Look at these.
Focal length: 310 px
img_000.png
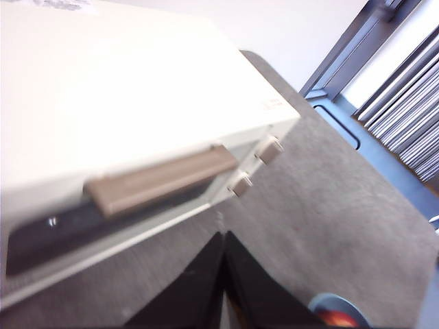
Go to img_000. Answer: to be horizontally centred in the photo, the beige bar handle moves right.
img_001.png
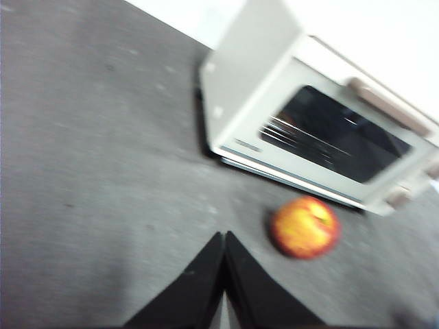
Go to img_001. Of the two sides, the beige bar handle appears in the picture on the right.
